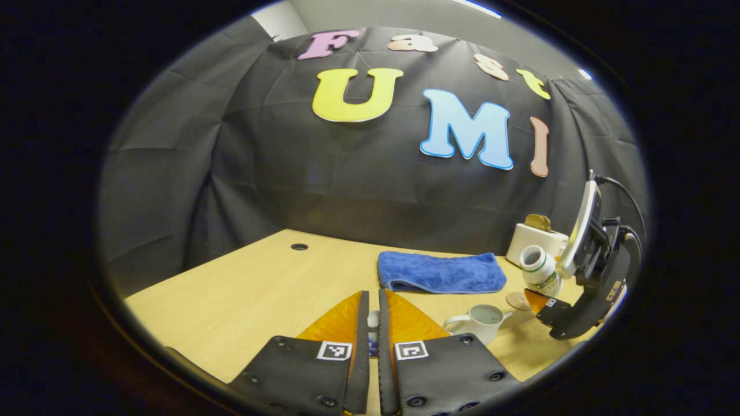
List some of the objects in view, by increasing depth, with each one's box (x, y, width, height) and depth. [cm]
1. white mug: [443, 304, 70, 41], 20.2 cm
2. blue towel: [378, 251, 128, 43], 42.9 cm
3. blue letter M: [420, 89, 93, 81], 57.7 cm
4. yellow letter U: [312, 68, 91, 54], 60.7 cm

